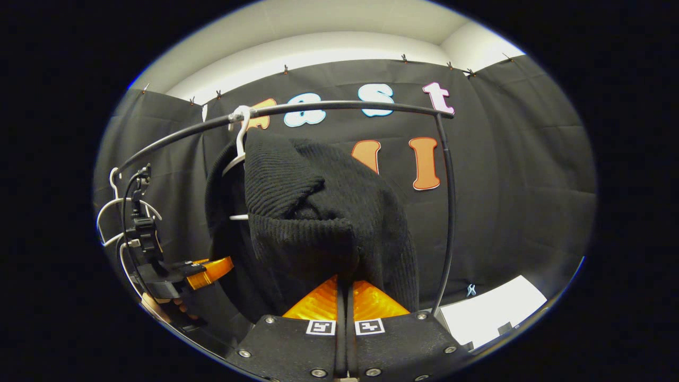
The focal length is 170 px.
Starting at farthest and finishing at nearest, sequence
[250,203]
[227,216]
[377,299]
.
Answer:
[227,216]
[250,203]
[377,299]

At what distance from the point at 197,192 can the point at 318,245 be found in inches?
47.24

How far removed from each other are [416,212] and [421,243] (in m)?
0.229

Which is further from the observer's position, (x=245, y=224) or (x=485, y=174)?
(x=485, y=174)

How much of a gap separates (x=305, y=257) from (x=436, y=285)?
1.300 metres

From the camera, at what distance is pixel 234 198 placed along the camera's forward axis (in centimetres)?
26.2

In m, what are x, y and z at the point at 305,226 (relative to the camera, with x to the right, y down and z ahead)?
(-0.024, 0.024, 0.109)

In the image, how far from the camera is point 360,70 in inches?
33.33

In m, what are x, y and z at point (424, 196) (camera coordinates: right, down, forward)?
(0.468, 0.011, 0.870)

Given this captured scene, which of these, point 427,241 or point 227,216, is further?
point 427,241

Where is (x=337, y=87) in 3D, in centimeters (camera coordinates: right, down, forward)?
(-2.6, -76.5, 86.0)

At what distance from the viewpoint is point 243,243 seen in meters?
0.272

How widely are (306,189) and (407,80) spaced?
4.020ft

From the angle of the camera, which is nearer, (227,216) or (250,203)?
(250,203)

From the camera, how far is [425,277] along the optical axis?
0.923 metres

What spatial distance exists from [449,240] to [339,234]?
0.402 m

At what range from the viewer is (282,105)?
239 mm

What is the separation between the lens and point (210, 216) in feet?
0.743

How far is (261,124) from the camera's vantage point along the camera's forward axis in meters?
0.882

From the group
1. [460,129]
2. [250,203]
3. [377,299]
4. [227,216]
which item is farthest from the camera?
[460,129]

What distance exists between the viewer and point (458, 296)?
937 millimetres

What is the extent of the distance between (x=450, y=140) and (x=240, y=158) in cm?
107.9

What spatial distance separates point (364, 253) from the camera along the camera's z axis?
0.122 metres
